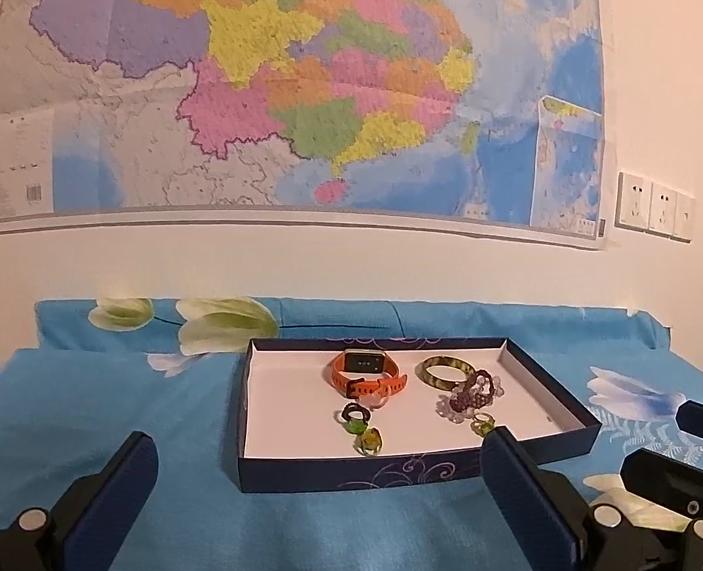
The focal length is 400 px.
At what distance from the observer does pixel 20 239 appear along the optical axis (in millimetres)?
405

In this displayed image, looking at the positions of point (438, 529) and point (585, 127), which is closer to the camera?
point (438, 529)

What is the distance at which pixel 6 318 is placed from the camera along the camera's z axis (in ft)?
1.40

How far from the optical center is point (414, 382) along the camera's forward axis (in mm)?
398

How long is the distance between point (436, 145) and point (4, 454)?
54.4cm

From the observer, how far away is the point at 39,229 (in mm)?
409

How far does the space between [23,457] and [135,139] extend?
0.36 metres

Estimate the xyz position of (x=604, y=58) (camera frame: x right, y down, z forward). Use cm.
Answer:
(40.3, -36.3, 46.7)

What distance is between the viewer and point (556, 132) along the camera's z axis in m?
0.49

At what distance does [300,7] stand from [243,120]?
159 mm

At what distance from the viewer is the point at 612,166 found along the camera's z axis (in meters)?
0.52

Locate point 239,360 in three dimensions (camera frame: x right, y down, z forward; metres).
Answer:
(-0.117, 0.078, 0.406)

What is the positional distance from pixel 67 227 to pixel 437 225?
472 mm

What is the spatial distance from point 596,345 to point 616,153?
302 mm

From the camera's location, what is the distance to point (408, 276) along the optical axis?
50.9 cm

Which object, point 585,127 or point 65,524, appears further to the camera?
point 585,127

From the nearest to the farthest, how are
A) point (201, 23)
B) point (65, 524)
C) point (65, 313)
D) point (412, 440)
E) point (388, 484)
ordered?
point (65, 524) < point (388, 484) < point (412, 440) < point (201, 23) < point (65, 313)

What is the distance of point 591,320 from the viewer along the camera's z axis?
0.56 metres

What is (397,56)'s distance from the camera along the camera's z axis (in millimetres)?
428

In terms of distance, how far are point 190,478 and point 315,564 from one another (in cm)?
10.9

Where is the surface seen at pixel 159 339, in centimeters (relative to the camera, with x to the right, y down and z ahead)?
(-23.1, 6.2, 44.4)

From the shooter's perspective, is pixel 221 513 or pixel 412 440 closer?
pixel 221 513

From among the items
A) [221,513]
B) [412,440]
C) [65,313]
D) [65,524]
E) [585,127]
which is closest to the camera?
[65,524]
